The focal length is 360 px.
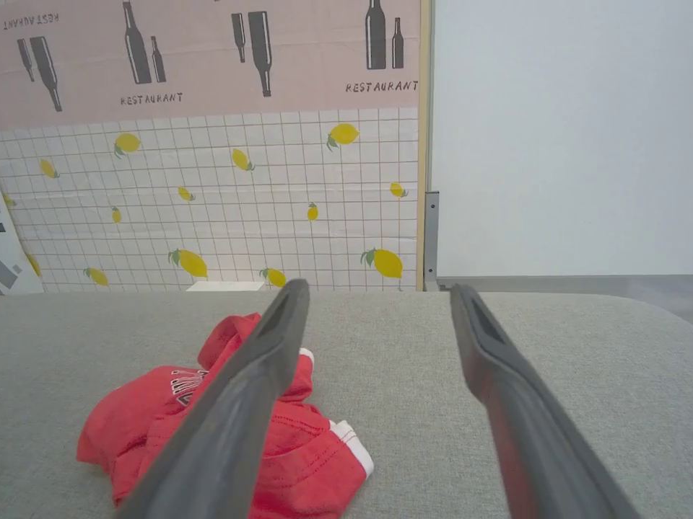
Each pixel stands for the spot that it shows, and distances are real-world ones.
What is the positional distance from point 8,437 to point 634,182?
1.35 m

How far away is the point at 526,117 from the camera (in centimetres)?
95.1

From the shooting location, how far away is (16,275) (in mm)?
1242

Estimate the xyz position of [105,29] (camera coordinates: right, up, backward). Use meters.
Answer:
(-0.602, 0.576, -0.896)

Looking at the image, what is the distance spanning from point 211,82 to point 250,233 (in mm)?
402

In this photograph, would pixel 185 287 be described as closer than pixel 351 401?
No

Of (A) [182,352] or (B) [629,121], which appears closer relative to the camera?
(A) [182,352]

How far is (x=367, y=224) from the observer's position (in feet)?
3.21

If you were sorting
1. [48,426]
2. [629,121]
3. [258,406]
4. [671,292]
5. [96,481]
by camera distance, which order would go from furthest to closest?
[671,292] > [629,121] > [48,426] > [96,481] > [258,406]

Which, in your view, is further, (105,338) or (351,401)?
(105,338)

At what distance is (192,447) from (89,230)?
131.4 centimetres

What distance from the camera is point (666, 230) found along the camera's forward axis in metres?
1.00

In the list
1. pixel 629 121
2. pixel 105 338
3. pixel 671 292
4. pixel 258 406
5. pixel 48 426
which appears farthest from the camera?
pixel 671 292

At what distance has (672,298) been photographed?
1090mm

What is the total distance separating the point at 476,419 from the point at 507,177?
0.91 metres

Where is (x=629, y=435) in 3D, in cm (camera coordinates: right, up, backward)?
(21.4, -13.4, -25.4)

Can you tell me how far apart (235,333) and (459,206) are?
0.93 m

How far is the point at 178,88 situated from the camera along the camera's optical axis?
922 millimetres

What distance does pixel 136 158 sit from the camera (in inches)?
39.71

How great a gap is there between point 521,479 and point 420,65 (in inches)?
36.27

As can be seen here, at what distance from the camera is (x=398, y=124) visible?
87.5 cm

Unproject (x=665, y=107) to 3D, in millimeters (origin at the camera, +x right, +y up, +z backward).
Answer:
(858, 411, -887)

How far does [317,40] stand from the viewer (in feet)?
2.75
